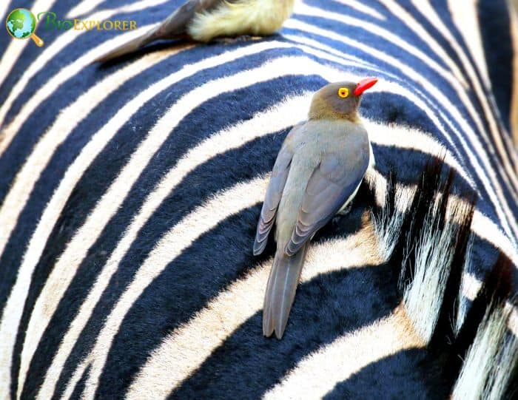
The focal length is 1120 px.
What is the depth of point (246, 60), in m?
0.938
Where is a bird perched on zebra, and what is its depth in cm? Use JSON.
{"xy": [311, 188], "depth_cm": 78.3}
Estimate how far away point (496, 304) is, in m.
0.698
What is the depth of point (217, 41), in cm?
102.2
